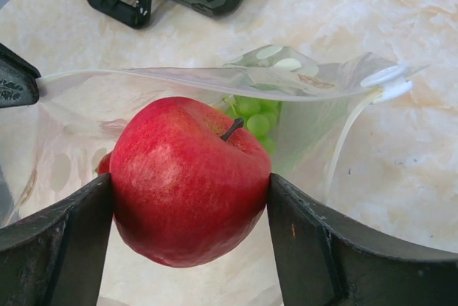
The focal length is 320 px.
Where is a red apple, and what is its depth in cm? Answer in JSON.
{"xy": [189, 164], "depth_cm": 11.9}
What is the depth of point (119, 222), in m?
0.133
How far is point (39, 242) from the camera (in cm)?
7.4
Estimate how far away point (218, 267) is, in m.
0.326
